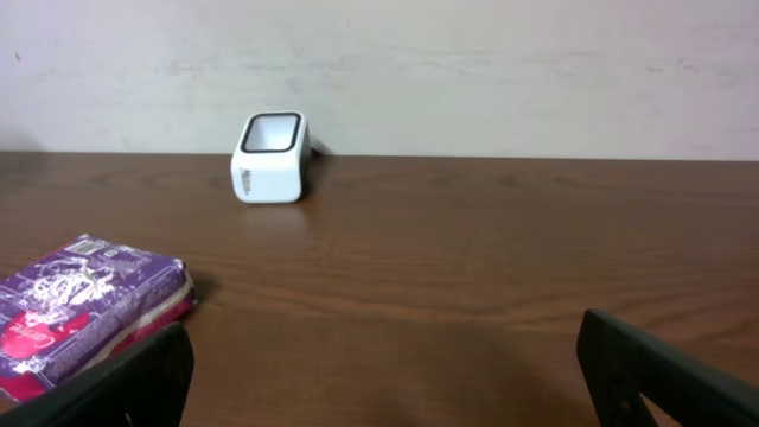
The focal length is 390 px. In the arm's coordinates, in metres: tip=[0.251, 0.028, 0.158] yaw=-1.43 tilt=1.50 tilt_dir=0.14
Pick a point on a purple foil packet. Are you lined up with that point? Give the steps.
Purple foil packet: at (88, 300)
Going straight down, the gripper lands: below the picture
Gap right in the picture: about -0.211 m
Gap up in the picture: about 0.142 m
Picture right, in the arm's axes = (cos(yaw), sin(yaw)) = (cos(-1.43), sin(-1.43)) = (0.140, -0.990)
Picture up, in the arm's axes = (-sin(yaw), cos(yaw)) = (0.990, 0.140)
Move = gap right * picture right + gap up * picture up = -0.211 * (0.140, -0.990) + 0.142 * (0.990, 0.140) = (0.111, 0.229) m
New position = tip + move = (0.251, 0.028) + (0.111, 0.229) = (0.362, 0.257) m
Distance to move = sqrt(0.111^2 + 0.229^2) = 0.254 m
Lined up (within 0.02 m)? 0.254 >= 0.02, so no
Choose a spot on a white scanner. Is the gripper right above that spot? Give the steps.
White scanner: at (269, 158)
Going straight down, the gripper lands: below the picture
Gap right in the picture: about -0.135 m
Gap up in the picture: about 0.378 m
Picture right, in the arm's axes = (cos(yaw), sin(yaw)) = (cos(-1.43), sin(-1.43)) = (0.140, -0.990)
Picture up, in the arm's axes = (-sin(yaw), cos(yaw)) = (0.990, 0.140)
Move = gap right * picture right + gap up * picture up = -0.135 * (0.140, -0.990) + 0.378 * (0.990, 0.140) = (0.355, 0.187) m
New position = tip + move = (0.251, 0.028) + (0.355, 0.187) = (0.606, 0.215) m
Distance to move = sqrt(0.355^2 + 0.187^2) = 0.401 m
Lined up (within 0.02 m)? 0.401 >= 0.02, so no
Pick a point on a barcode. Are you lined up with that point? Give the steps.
Barcode: at (85, 247)
Going straight down, the gripper lands: below the picture
Gap right in the picture: about -0.260 m
Gap up in the picture: about 0.211 m
Picture right, in the arm's axes = (cos(yaw), sin(yaw)) = (cos(-1.43), sin(-1.43)) = (0.140, -0.990)
Picture up, in the arm's axes = (-sin(yaw), cos(yaw)) = (0.990, 0.140)
Move = gap right * picture right + gap up * picture up = -0.260 * (0.140, -0.990) + 0.211 * (0.990, 0.140) = (0.172, 0.287) m
New position = tip + move = (0.251, 0.028) + (0.172, 0.287) = (0.423, 0.315) m
Distance to move = sqrt(0.172^2 + 0.287^2) = 0.335 m
Lined up (within 0.02 m)? 0.335 >= 0.02, so no
